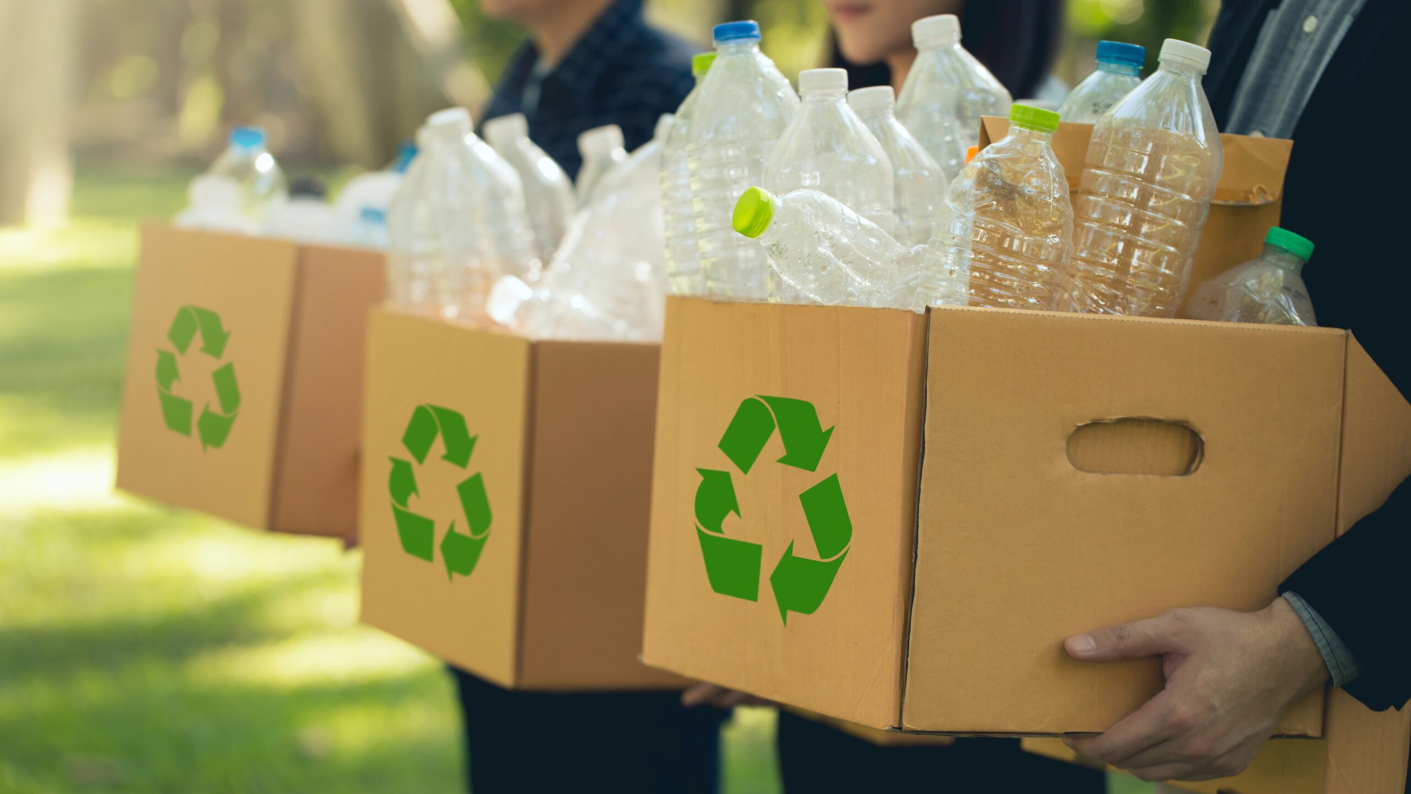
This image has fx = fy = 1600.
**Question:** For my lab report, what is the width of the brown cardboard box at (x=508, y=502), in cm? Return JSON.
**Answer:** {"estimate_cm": 29.5}

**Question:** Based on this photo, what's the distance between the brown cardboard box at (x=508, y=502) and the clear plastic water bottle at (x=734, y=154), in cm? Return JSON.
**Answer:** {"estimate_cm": 31.2}

